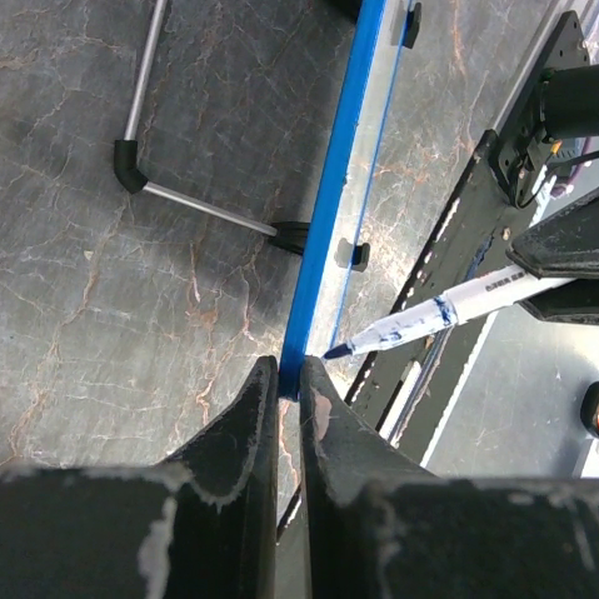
Is the tool tip left of the marker seen at (492, 291)?
Yes
By how much should the gripper move forward to bring its tips level with the marker seen at (492, 291)?
0.3 inches
